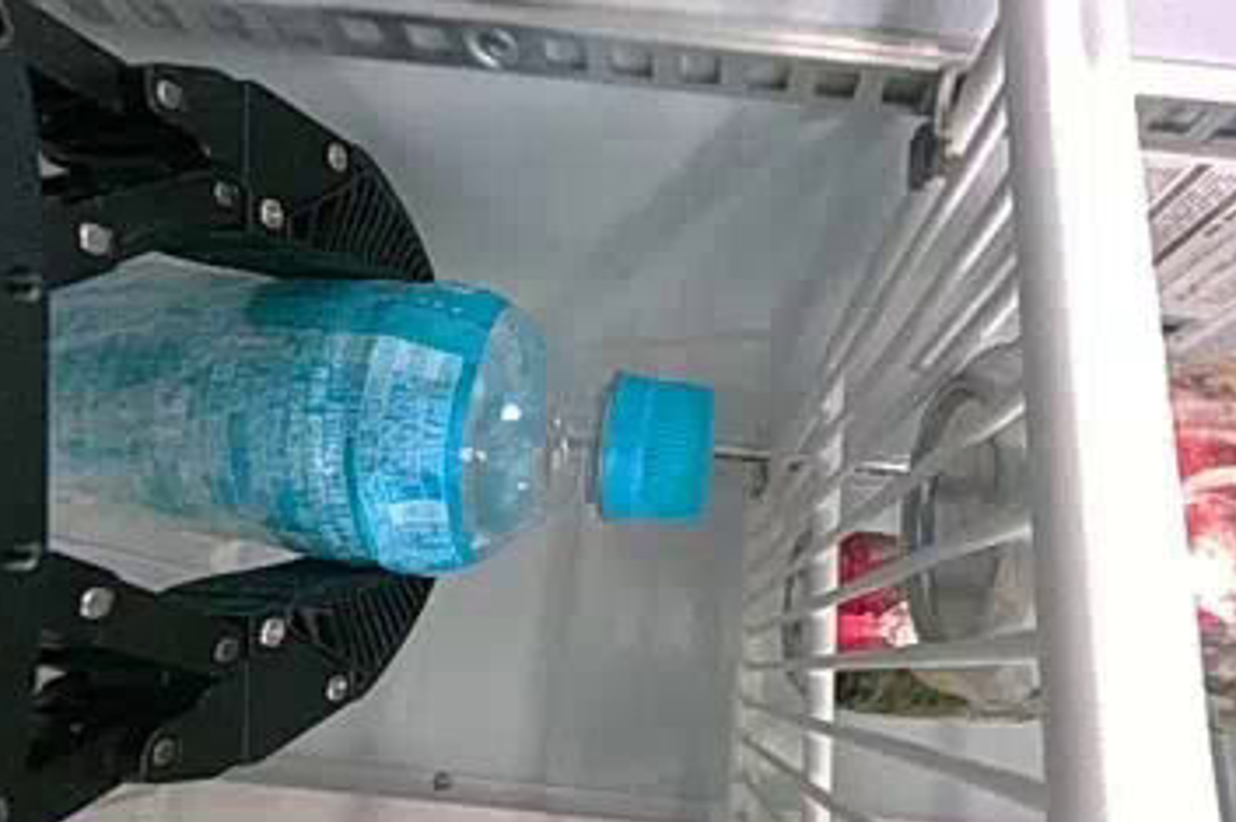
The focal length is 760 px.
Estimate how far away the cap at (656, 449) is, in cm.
17.4
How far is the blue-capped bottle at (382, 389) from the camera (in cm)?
15.4
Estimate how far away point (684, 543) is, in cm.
43.2
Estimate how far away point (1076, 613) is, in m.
0.08
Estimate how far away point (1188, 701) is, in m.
0.07
